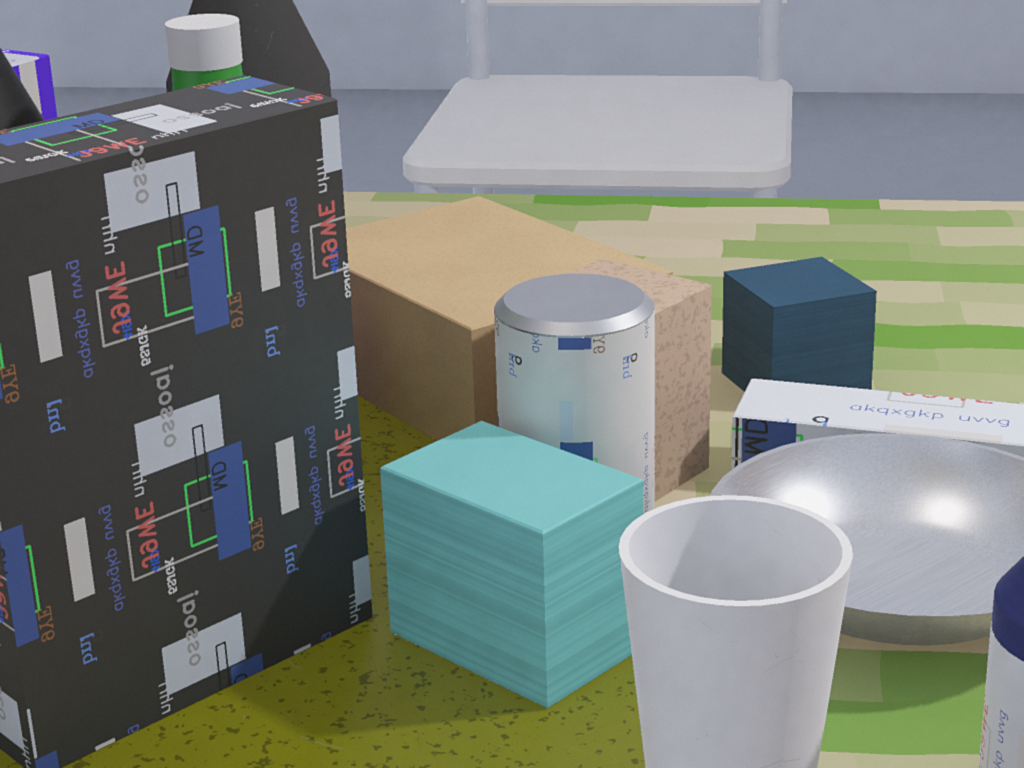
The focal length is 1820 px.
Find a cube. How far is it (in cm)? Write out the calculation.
Position in the image: (798, 325)
Opposite edges: (722, 325), (874, 323)
Apparent size = sqrt((874 - 722)**2 + (325 - 323)**2) = 152 px
Real size ~ 8.1 cm
Depth = focal length * real size / apparent size = 1820 * 8.1 / 152 = 97.0 cm
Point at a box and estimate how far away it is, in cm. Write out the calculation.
Position in the image: (509, 559)
Opposite edges: (467, 668), (548, 445)
Apparent size = sqrt((548 - 467)**2 + (668 - 445)**2) = 237 px
Real size ~ 9.3 cm
Depth = focal length * real size / apparent size = 1820 * 9.3 / 237 = 71.4 cm
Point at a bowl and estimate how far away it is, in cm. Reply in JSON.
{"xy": [905, 526], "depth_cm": 80.3}
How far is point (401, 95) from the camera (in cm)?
421.1
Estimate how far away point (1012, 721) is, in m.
0.593
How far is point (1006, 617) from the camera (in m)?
0.586
